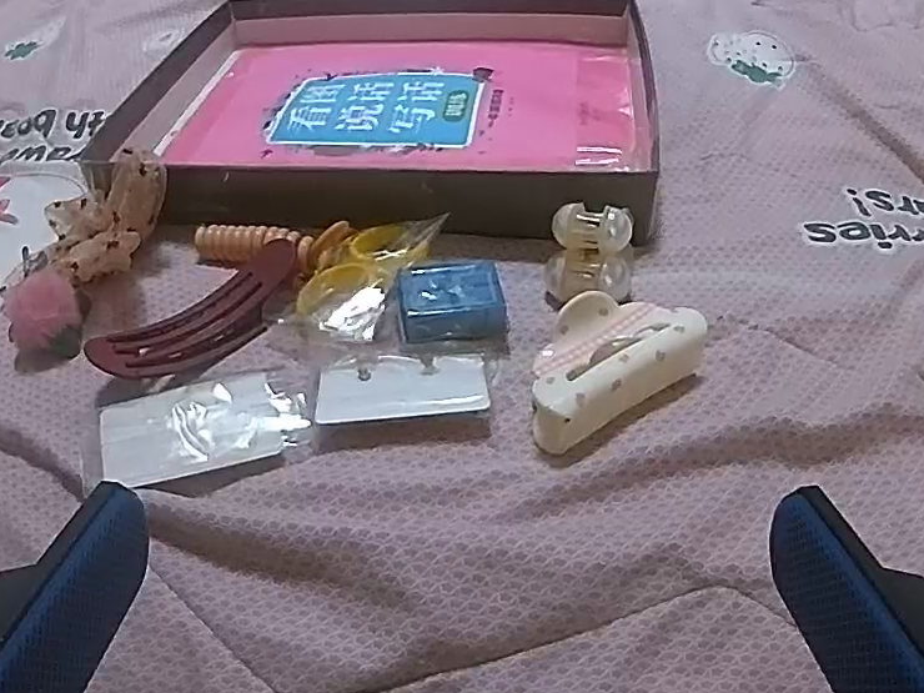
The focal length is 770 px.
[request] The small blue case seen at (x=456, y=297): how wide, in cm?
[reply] 4.1 cm wide.
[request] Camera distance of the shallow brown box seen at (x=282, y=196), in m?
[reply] The shallow brown box seen at (x=282, y=196) sits about 0.368 m away.
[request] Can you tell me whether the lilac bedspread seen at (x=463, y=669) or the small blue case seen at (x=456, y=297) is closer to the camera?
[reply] The lilac bedspread, by the look of it.
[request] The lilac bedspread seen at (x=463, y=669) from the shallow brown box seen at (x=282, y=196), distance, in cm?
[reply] Close to 23.9 cm.
